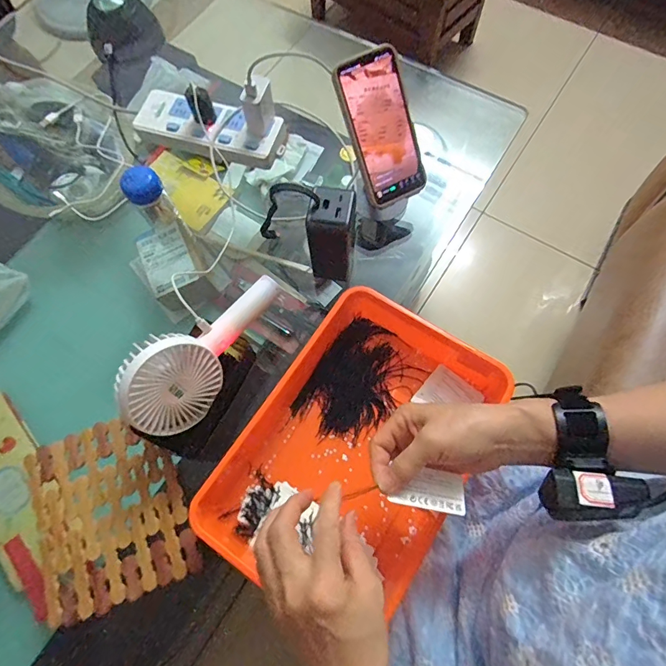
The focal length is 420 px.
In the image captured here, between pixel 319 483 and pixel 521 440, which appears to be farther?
pixel 319 483

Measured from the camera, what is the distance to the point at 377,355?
51.8 cm

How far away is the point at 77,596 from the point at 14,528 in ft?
0.868

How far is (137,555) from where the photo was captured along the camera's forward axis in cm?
46.1

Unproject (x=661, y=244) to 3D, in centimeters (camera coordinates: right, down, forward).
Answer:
(62.7, -16.8, 80.3)

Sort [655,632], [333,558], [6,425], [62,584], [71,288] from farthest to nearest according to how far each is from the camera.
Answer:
[71,288]
[6,425]
[62,584]
[333,558]
[655,632]

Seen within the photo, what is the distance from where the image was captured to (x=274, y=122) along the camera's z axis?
63.6cm

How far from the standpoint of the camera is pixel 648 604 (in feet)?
0.759

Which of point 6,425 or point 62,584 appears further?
point 6,425

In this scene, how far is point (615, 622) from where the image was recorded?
24.1cm

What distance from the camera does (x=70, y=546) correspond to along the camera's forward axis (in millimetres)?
464

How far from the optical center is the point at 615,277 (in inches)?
34.99

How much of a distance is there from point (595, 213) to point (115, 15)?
133.2 cm

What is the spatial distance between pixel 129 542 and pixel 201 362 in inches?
8.77

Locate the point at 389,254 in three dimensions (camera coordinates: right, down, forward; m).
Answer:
(0.100, -0.140, 0.747)

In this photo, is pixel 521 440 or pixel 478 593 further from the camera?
pixel 478 593

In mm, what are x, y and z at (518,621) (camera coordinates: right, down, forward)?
(144, 224, 326)

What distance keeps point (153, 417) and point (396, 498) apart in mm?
248

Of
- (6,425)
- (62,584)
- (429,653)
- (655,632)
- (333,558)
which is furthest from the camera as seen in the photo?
(6,425)

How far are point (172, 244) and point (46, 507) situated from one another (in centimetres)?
41.8

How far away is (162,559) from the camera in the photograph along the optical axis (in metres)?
0.458

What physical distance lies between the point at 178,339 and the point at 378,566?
1.020ft

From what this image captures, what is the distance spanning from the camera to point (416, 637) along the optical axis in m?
0.411
